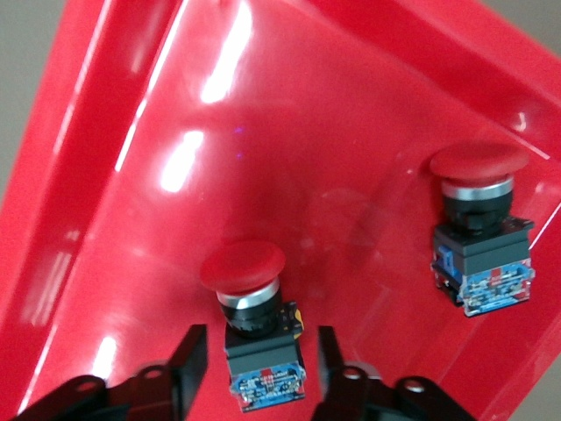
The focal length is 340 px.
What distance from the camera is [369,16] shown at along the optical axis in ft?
0.46

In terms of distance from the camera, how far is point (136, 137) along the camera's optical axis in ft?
0.51

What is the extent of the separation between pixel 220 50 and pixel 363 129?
7.4cm

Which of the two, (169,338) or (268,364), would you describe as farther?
(169,338)

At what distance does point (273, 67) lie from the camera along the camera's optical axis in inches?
5.97

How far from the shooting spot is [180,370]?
12.0 cm

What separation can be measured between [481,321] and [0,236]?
243mm

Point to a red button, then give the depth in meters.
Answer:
(254, 324), 0.155 meters

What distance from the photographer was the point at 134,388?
0.11 m

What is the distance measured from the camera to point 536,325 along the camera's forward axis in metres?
0.18

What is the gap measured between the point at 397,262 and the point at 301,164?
0.08 meters

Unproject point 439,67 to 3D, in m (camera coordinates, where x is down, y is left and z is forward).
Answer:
(-0.066, -0.070, 0.152)

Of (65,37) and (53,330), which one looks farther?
(53,330)

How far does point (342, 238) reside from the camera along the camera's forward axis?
0.18 meters

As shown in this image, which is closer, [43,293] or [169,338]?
[43,293]

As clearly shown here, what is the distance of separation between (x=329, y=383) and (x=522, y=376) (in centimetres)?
14.0

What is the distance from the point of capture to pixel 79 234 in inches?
6.13

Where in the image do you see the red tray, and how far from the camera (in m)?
[105,175], 0.152 m

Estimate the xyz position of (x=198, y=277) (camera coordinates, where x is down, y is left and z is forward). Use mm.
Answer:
(33, 44, 176)
